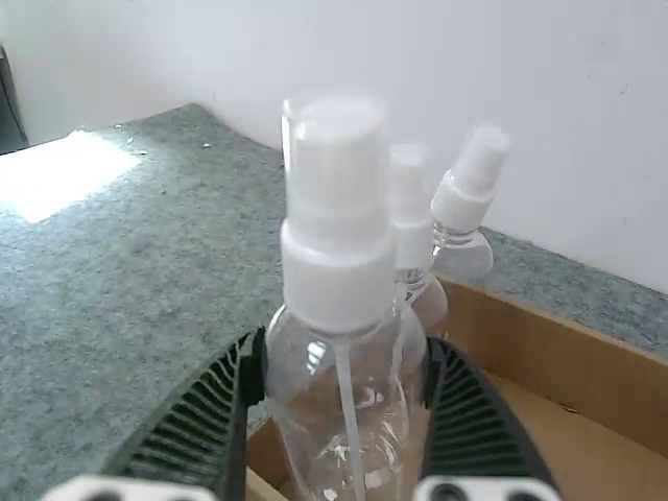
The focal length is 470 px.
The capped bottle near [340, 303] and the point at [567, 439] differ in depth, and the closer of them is the capped bottle near [340, 303].
